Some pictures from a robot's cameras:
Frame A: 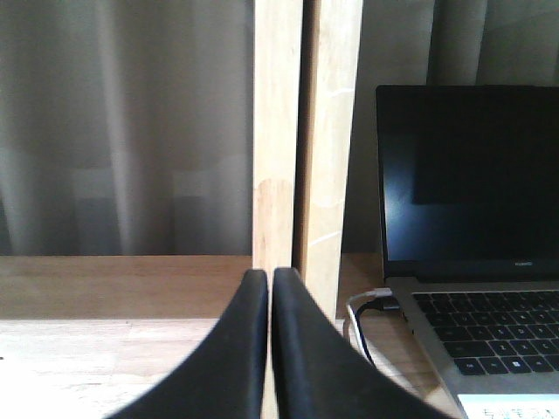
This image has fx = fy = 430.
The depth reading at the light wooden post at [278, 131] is 205mm.
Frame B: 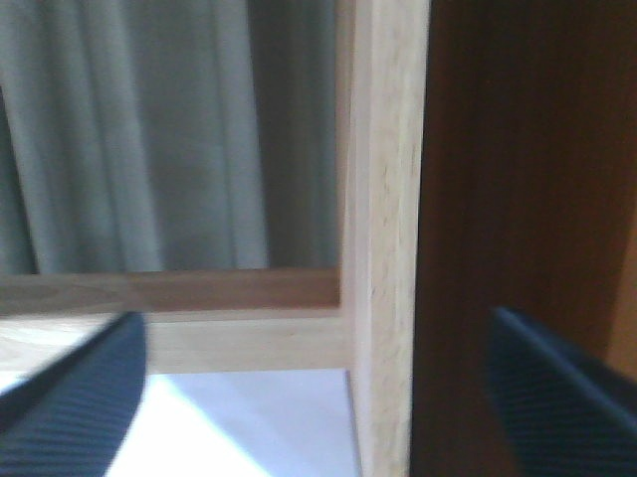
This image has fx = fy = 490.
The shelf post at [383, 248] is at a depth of 157mm.
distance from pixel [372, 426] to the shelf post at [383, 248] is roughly 75mm
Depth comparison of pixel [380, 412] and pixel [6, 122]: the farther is pixel [6, 122].
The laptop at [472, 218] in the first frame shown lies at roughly 463mm from the camera.
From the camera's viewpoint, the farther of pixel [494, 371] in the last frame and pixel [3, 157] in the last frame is pixel [3, 157] in the last frame.
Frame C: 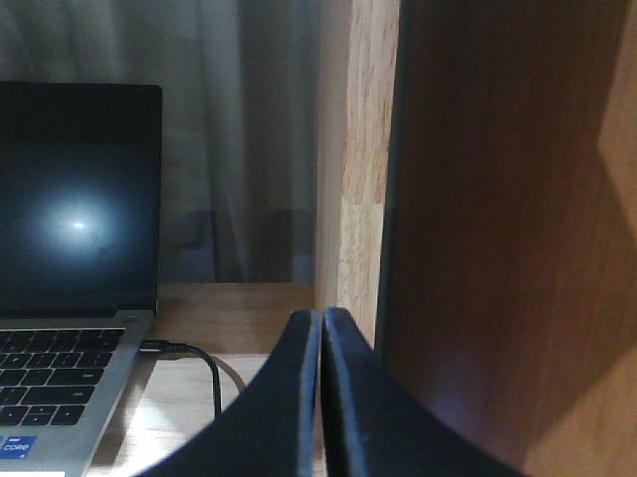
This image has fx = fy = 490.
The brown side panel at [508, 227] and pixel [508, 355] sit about 95mm from each other.
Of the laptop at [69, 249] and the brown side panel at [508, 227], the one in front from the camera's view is the brown side panel.
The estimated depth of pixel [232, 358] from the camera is 434mm.
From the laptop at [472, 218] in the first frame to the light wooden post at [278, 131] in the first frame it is 340mm.
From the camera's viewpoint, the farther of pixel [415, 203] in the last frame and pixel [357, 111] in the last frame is pixel [415, 203] in the last frame.
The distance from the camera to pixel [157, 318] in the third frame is 493mm.
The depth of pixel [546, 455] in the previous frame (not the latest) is 62mm.
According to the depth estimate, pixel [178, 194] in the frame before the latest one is 581mm from the camera.
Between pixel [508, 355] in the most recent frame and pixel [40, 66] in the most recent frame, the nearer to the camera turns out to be pixel [508, 355] in the most recent frame.
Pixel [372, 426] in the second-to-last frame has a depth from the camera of 187mm.
